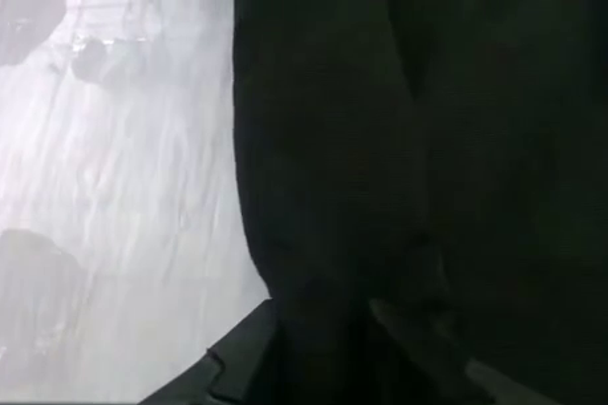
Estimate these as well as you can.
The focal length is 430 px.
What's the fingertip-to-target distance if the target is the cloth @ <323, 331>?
about 0.7 cm
